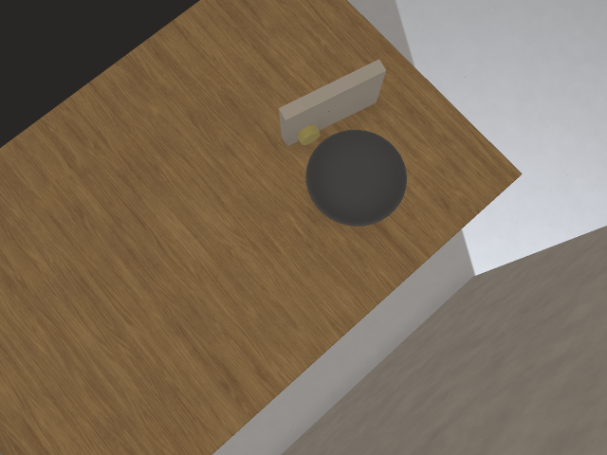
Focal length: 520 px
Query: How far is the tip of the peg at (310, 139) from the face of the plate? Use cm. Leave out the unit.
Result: 2.0
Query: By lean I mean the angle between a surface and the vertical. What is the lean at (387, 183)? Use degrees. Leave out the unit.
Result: 50
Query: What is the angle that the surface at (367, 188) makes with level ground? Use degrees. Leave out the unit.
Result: 0
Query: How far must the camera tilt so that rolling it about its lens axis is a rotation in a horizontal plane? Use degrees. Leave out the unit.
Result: 12
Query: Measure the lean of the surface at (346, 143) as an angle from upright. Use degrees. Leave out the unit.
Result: 35
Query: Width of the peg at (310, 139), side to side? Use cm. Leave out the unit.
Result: 4.3
